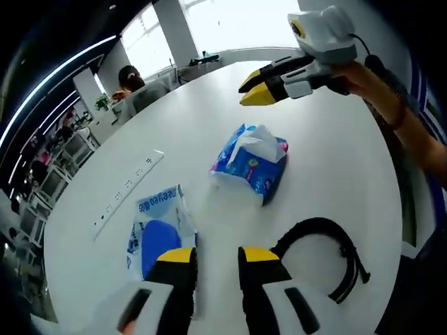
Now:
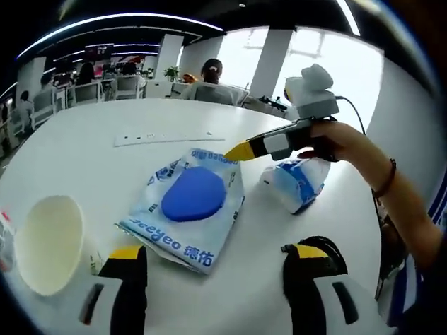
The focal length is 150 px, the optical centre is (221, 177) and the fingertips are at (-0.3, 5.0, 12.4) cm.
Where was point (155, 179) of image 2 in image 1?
[131, 257]
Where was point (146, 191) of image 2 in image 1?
[131, 275]
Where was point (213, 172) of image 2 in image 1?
[162, 219]
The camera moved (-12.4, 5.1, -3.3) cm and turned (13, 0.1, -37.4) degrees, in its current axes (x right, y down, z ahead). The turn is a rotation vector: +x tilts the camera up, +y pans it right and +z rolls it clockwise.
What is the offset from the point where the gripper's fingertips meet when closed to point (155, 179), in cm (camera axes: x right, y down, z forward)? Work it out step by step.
Match in image 1: (131, 257)
Lens distortion: too large to triangulate
Depth ~ 20.8 cm
Right of the camera ~ -9.7 cm
Down from the camera ~ 0.3 cm
From the fingertips = (right, down, depth) - fingertips = (-9.7, 0.3, 20.8) - (-0.3, 5.0, 12.4) = (-9.4, -4.7, 8.4) cm
Between the fingers? no
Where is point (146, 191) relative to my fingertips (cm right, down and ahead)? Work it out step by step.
Match in image 1: (131, 275)
Lens distortion: too large to triangulate
Depth ~ 18.2 cm
Right of the camera ~ -9.9 cm
Down from the camera ~ 1.9 cm
From the fingertips = (right, down, depth) - fingertips = (-9.9, 1.9, 18.2) - (-0.3, 5.0, 12.4) = (-9.6, -3.1, 5.8) cm
Between the fingers? no
